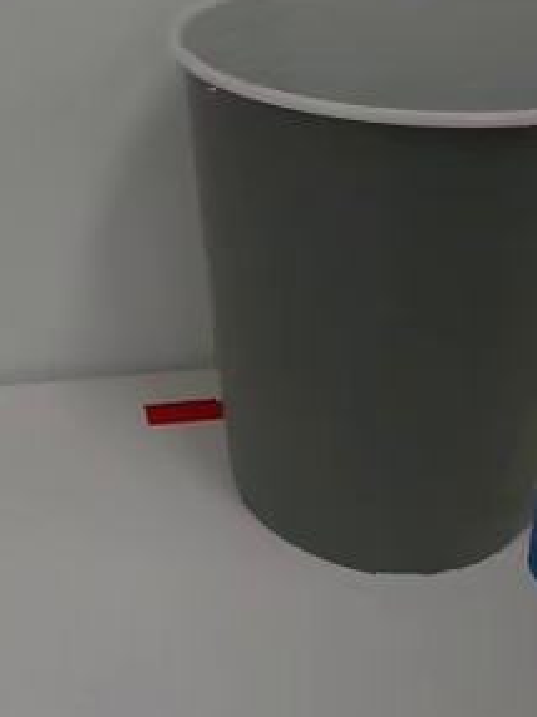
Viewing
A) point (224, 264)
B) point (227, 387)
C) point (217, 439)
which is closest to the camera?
point (224, 264)

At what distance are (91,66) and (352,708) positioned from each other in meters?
0.316

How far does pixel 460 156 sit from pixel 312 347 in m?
0.105

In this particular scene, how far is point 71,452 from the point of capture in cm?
52.8

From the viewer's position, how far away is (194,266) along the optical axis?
0.557m

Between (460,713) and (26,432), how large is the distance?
0.868ft

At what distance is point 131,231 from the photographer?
1.761 feet

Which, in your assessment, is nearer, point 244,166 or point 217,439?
point 244,166

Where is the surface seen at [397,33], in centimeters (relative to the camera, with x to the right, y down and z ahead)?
(6.4, -16.2, 48.5)

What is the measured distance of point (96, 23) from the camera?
1.536ft

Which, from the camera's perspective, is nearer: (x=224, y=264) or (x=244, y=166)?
(x=244, y=166)

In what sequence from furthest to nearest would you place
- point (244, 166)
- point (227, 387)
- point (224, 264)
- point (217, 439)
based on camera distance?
point (217, 439), point (227, 387), point (224, 264), point (244, 166)

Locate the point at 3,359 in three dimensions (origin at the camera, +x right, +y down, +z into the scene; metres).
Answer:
(-0.155, 0.001, 0.570)

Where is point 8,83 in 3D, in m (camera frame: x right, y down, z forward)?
(-0.131, -0.138, 0.477)

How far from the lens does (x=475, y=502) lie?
1.451ft

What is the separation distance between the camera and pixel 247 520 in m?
0.491

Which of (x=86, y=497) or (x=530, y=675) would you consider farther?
(x=86, y=497)

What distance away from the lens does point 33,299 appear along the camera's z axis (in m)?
0.550

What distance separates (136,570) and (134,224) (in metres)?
0.185

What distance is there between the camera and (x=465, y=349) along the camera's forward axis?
384mm

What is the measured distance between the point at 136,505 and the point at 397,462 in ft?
0.472

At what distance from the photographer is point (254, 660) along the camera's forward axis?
424mm

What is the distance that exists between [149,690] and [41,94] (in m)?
0.285
